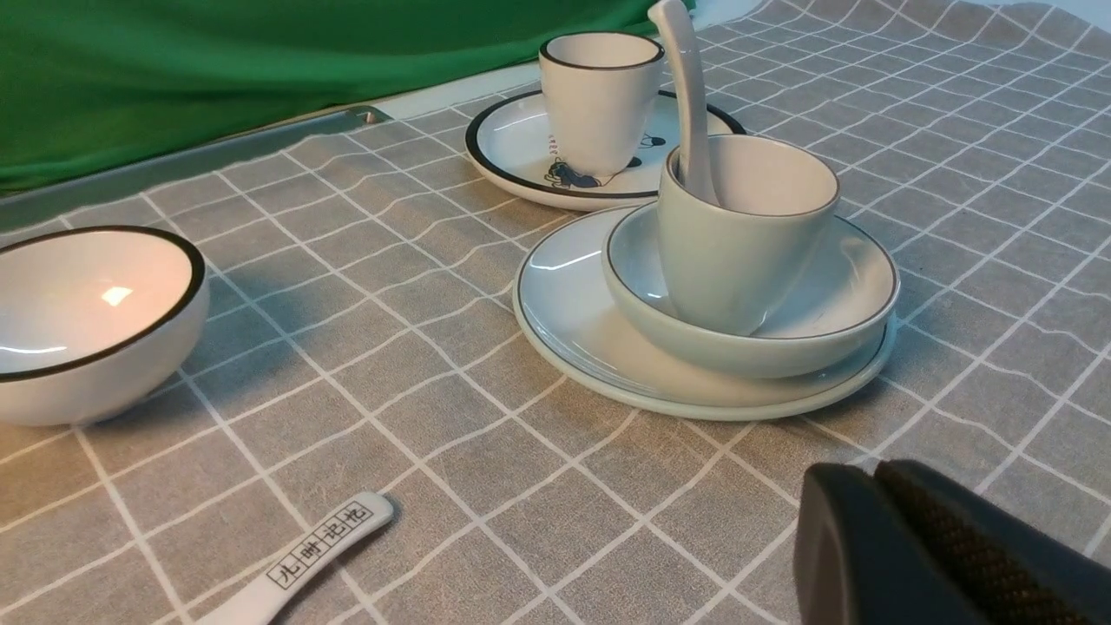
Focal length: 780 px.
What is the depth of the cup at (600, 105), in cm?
48.7
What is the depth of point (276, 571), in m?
0.271
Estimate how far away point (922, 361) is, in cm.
37.7
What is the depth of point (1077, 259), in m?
0.454
